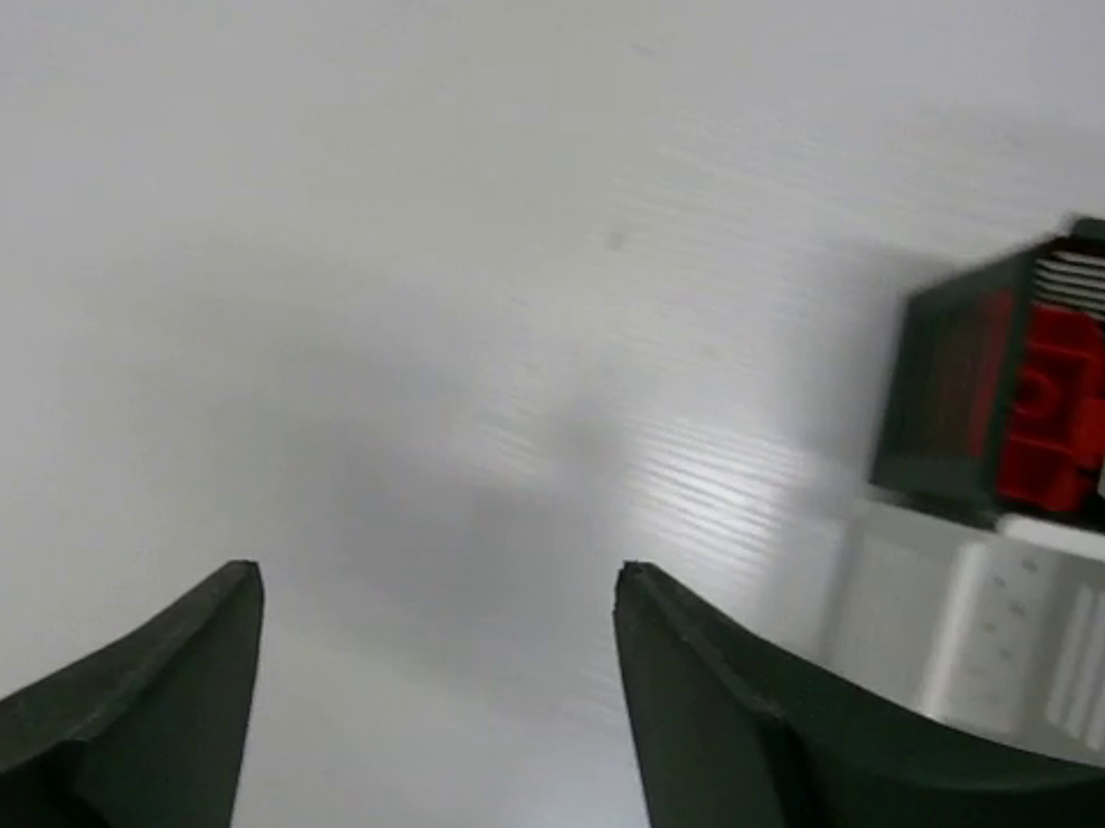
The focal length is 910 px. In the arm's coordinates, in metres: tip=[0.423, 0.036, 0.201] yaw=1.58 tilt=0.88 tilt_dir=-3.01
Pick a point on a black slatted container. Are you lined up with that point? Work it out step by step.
Black slatted container: at (1009, 343)
Spot straight below the gripper: (523, 510)
Error right in the picture ≈ 0.138 m
Error up in the picture ≈ 0.051 m
Picture right, in the arm's axes = (cos(yaw), sin(yaw)) = (cos(1.58), sin(1.58)) = (-0.009, 1.000)
Picture up, in the arm's axes = (-sin(yaw), cos(yaw)) = (-1.000, -0.009)
Move = error right × picture right + error up × picture up = 0.138 × (-0.009, 1.000) + 0.051 × (-1.000, -0.009) = (-0.052, 0.138) m
Target = tip + move = (0.423, 0.036) + (-0.052, 0.138) = (0.371, 0.174) m
Distance to move = √((-0.052)² + 0.138²) = 0.147 m
Lined up (within 0.02 m)? 0.147 ≥ 0.02, so no
